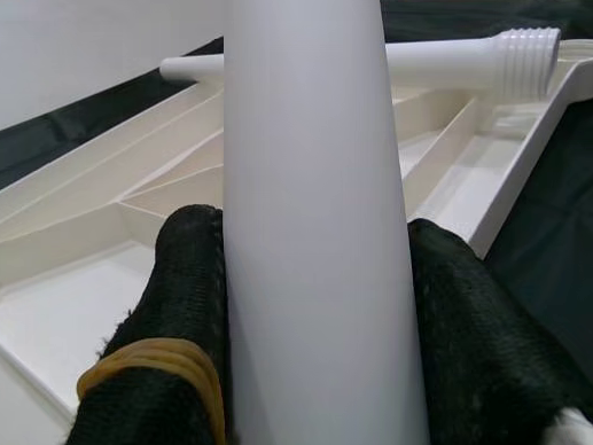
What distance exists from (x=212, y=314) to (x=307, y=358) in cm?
1.6

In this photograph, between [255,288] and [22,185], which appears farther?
[22,185]

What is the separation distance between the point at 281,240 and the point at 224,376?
0.90 inches

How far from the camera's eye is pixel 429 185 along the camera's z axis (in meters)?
0.28

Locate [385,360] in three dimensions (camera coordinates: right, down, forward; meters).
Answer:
(0.013, 0.021, 0.071)

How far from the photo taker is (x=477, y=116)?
325 mm

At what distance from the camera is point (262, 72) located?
82 millimetres

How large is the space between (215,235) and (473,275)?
0.04 meters

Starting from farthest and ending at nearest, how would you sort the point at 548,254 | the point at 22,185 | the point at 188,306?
1. the point at 22,185
2. the point at 548,254
3. the point at 188,306

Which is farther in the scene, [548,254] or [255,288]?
[548,254]

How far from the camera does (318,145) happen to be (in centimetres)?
7.7

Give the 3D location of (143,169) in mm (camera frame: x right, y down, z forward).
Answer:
(-123, -43, 367)

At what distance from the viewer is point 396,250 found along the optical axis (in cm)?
7.8

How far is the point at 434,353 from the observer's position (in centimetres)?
7.1

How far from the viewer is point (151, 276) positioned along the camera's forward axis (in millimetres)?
73

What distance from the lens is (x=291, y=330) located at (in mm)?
70

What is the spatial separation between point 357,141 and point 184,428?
0.05 metres

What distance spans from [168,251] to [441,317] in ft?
0.14

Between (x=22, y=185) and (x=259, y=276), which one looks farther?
(x=22, y=185)

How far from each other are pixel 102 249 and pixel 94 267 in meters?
0.01

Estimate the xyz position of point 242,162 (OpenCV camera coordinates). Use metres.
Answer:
(-0.010, -0.011, 0.082)

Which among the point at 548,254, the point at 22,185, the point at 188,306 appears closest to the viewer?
the point at 188,306

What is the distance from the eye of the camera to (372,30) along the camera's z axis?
0.283 ft
